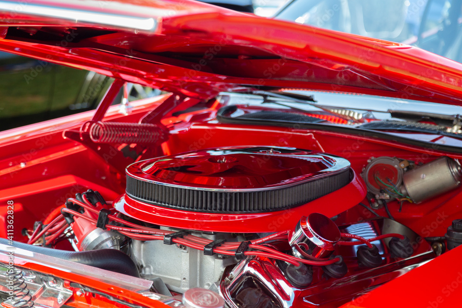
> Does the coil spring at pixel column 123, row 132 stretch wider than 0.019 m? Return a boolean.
True
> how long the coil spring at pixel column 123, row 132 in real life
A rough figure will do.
About 0.2 m.
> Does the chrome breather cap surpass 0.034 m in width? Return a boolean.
True
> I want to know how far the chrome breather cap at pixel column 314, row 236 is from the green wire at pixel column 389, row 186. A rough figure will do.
About 0.4 m.
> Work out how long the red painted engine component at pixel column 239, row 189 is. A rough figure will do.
About 0.5 m.
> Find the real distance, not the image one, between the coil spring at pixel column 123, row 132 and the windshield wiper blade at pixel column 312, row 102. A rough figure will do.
About 0.5 m.
